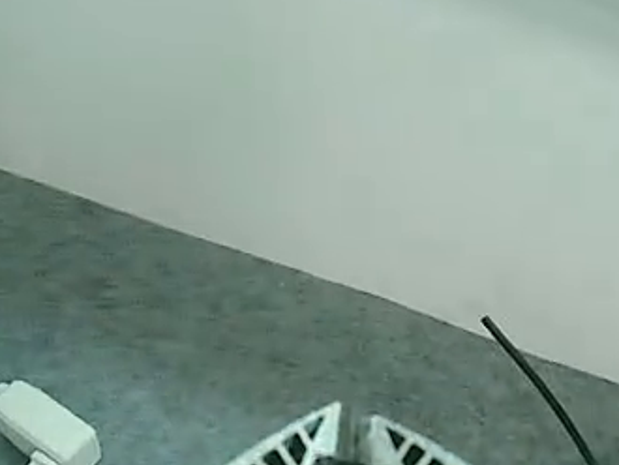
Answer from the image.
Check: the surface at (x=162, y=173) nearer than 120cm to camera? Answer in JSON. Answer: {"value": true}
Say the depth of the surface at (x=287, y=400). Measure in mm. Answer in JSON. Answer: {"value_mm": 459}
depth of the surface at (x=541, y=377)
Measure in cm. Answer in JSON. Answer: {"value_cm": 48.8}
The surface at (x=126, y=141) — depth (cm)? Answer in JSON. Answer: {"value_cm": 49.4}
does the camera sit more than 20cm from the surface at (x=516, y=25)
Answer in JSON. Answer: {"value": true}
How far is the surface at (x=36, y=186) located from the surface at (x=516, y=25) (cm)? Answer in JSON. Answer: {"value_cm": 31.7}
